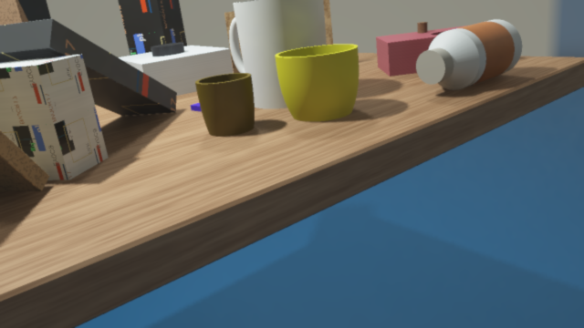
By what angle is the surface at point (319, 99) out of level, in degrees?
78°
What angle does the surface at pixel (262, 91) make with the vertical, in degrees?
2°
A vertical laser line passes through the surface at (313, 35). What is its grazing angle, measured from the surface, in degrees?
1°
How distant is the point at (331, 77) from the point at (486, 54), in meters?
0.152 m
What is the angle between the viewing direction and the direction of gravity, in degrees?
71°
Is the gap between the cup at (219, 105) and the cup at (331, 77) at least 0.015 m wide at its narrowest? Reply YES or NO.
YES
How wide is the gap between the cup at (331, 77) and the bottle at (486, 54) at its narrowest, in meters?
0.057 m
